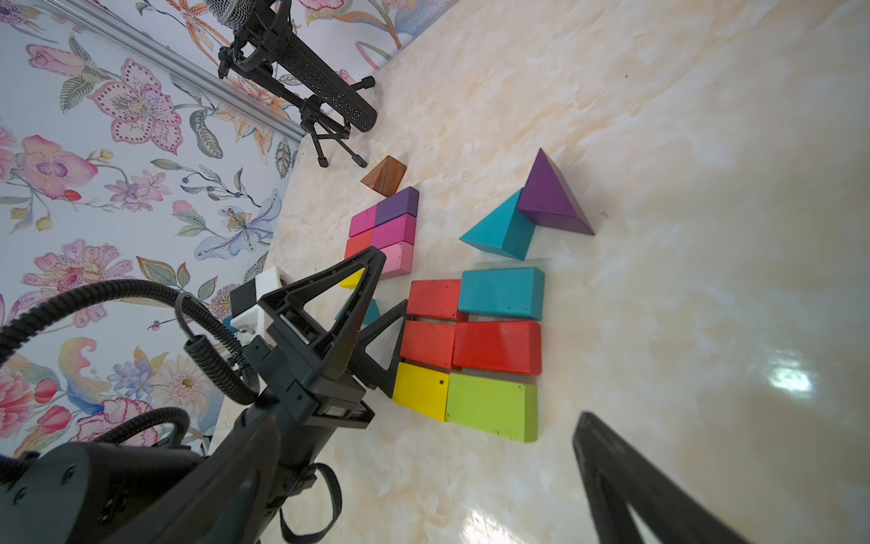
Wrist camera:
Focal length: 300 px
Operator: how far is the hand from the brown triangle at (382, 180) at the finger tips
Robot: 11.9 in
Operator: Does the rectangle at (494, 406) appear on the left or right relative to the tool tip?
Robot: right
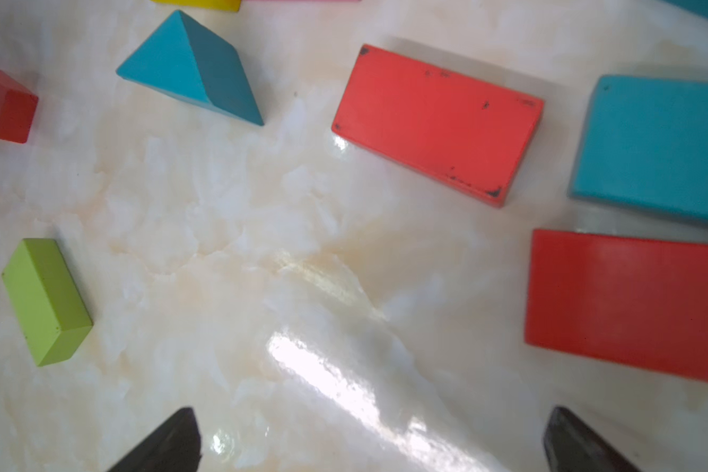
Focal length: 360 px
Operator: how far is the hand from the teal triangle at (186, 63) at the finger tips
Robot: 5.1 in
